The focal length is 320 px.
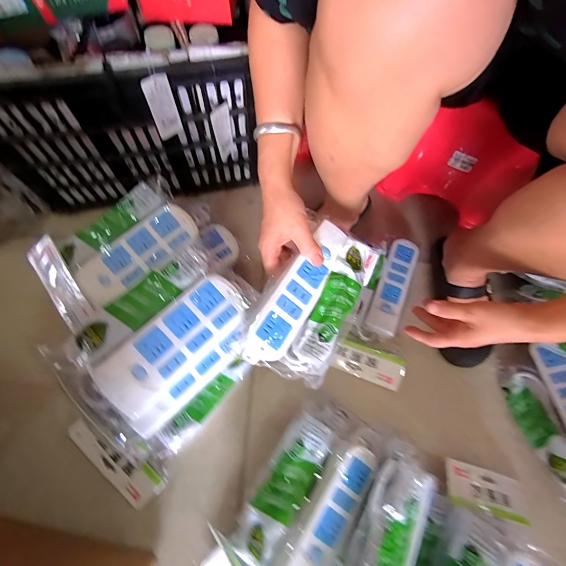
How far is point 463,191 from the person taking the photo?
61.8 cm

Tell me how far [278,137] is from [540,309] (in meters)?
0.35

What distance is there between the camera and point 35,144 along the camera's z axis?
496 millimetres

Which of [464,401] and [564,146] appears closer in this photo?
[564,146]

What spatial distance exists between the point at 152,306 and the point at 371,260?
0.31 meters

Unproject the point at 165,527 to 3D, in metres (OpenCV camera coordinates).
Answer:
(-0.165, 0.345, 0.446)

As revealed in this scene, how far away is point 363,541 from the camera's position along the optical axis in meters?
0.35

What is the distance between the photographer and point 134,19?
437mm

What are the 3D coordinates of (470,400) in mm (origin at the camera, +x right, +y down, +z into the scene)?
(313, 197, 529)

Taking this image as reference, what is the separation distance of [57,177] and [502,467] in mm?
854

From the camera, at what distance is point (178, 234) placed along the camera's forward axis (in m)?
0.47

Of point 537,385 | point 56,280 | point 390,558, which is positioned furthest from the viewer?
point 537,385

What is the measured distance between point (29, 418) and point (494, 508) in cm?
69.3

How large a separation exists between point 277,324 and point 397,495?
0.773 ft

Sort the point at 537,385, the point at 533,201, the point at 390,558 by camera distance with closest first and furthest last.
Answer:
the point at 533,201
the point at 390,558
the point at 537,385

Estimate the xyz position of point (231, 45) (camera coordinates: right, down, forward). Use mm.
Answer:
(-70, -324, 431)

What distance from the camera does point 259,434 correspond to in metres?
0.50

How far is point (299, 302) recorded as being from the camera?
1.260ft

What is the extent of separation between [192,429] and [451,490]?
360 millimetres

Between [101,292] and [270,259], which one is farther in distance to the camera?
[101,292]

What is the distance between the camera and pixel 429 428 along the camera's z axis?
50.2cm

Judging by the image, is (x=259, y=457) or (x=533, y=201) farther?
(x=259, y=457)

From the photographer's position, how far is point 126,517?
0.45 m
